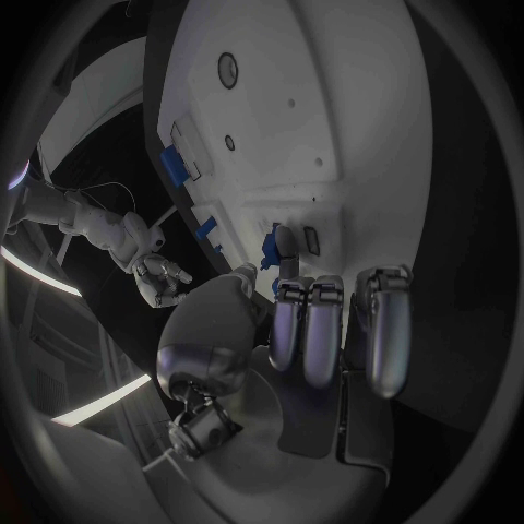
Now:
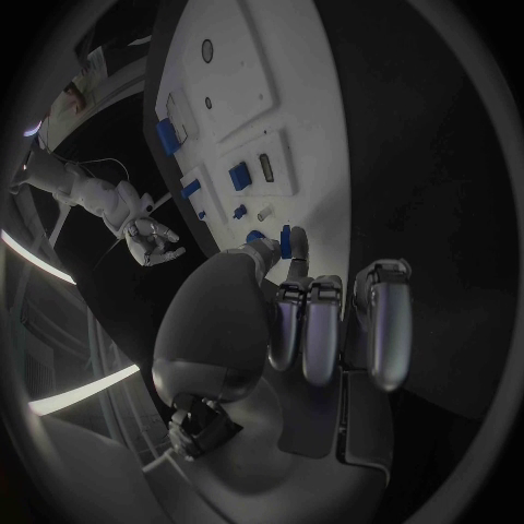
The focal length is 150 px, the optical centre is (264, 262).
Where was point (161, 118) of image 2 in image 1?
[165, 145]
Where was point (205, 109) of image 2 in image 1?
[225, 149]
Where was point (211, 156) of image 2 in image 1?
[230, 198]
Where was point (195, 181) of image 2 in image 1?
[211, 219]
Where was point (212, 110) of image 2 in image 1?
[235, 153]
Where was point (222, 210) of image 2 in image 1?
[242, 250]
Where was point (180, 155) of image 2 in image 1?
[191, 187]
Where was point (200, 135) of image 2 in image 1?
[216, 173]
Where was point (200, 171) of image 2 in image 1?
[216, 209]
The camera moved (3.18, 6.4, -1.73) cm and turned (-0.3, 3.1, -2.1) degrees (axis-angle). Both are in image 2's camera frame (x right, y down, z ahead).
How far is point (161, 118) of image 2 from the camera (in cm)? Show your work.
Same point in image 1: (165, 145)
Lens distortion: too large to triangulate
Depth ≈ 24.5 cm
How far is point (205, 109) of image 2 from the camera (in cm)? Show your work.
Same point in image 1: (225, 149)
Lens distortion: too large to triangulate
Depth ≈ 14.2 cm
